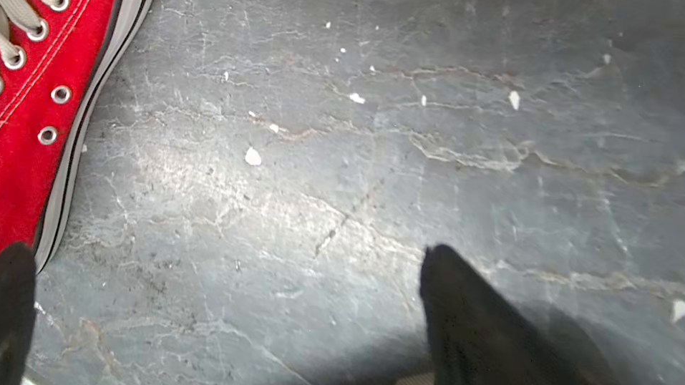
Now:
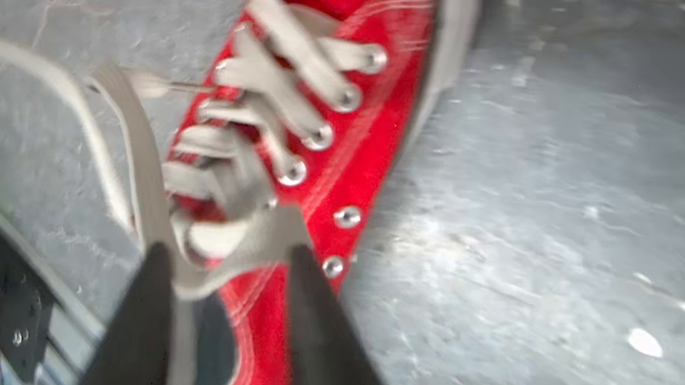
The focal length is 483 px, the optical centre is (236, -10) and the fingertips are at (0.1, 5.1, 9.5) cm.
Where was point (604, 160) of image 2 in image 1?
[232, 39]
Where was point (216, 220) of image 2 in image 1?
out of view
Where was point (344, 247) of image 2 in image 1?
[59, 120]
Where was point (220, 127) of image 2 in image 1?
out of view
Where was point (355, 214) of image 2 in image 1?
[67, 92]
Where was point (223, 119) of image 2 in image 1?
out of view
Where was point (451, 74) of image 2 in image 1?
out of view
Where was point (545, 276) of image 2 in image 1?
[201, 128]
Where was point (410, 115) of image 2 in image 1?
[110, 15]
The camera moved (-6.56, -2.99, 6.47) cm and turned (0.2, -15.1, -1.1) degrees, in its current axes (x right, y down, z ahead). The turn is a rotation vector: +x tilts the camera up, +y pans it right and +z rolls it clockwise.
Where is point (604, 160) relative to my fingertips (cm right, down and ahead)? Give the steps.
Same point in image 1: (232, 39)
Lens distortion: small
With the camera's turn undone = (232, 39) rotated by (-0.2, 15.1, 1.1) degrees = (361, 44)
Disparity in x = 361 - 604 = -243 px
Pixels from centre = 361 - 236 = 125 px
Depth = (focal length * move right - pixels from centre * move ahead) / disparity = (483 * (-6.56) - 125 * 6.47) / (-243) = (-3168.48 - 808.75) / (-243) = -3977.23 / (-243) = 16.4 cm
Right of the camera ≈ 12.6 cm
Down from the camera ≈ 5.4 cm
From the fingertips = (right, down, depth) - fingertips = (12.6, 5.4, 16.4) - (0.1, 5.1, 9.5) = (12.5, 0.3, 6.9) cm
Between the fingers? no
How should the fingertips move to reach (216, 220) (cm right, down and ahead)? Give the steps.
Same point in image 1: out of view, so can't triangulate
Estimated depth ≈ 17.3 cm
Right of the camera ≈ -0.7 cm
Down from the camera ≈ 7.7 cm
From the fingertips = (right, down, depth) - fingertips = (-0.7, 7.7, 17.3) - (0.1, 5.1, 9.5) = (-0.8, 2.6, 7.8) cm
Between the fingers? no
